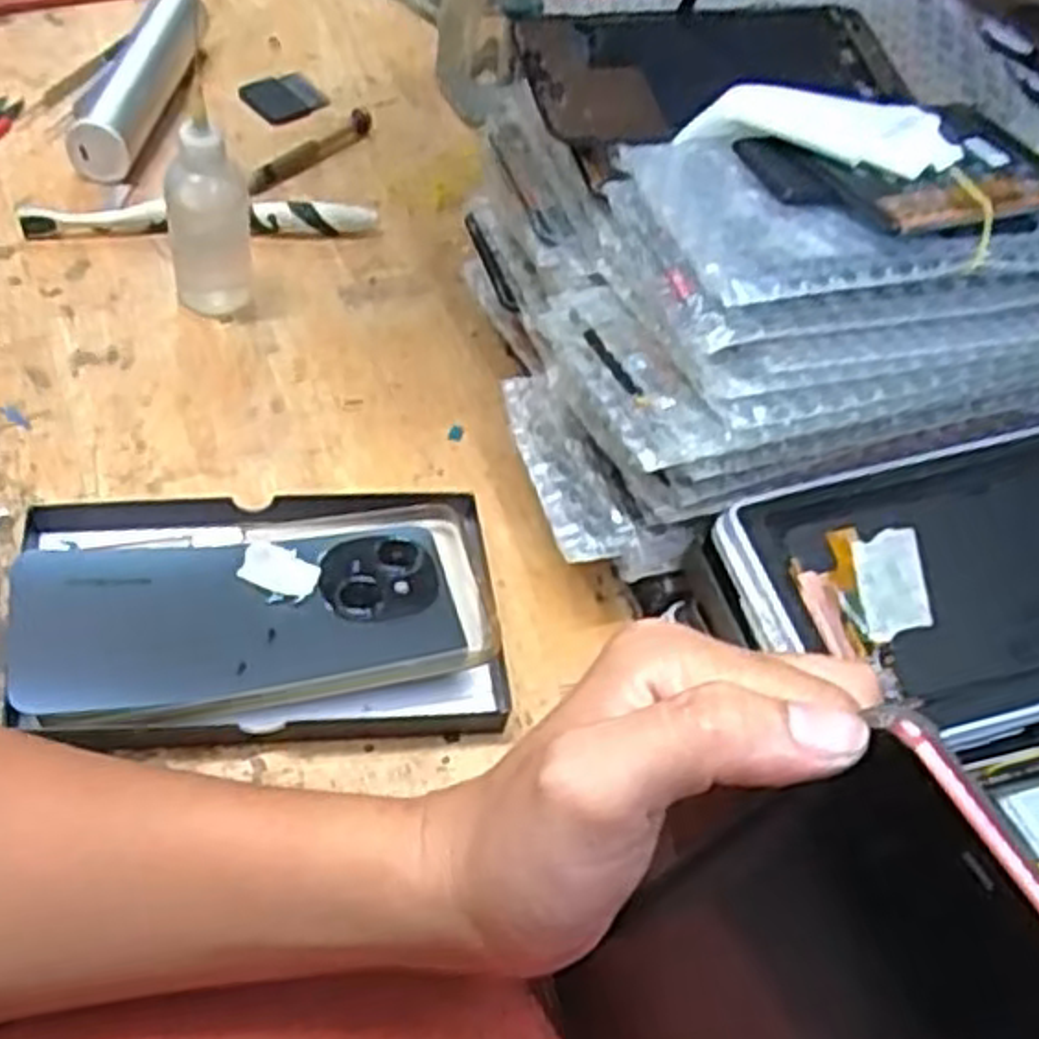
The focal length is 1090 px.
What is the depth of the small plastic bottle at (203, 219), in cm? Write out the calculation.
Opposite edges: (205, 118), (213, 319)
True size parallel to the image plane ≈ 9.2 cm
Apparent size = √((213 - 205)² + (319 - 118)²) = 201 px
Depth = focal length · true size / apparent size = 1090 · 9.2 / 201 = 49.9 cm
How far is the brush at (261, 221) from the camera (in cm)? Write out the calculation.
Opposite edges: (17, 221), (378, 218)
True size parallel to the image plane ≈ 18.2 cm
Apparent size = √((378 - 17)² + (221 - 218)²) = 361 px
Depth = focal length · true size / apparent size = 1090 · 18.2 / 361 = 55.0 cm
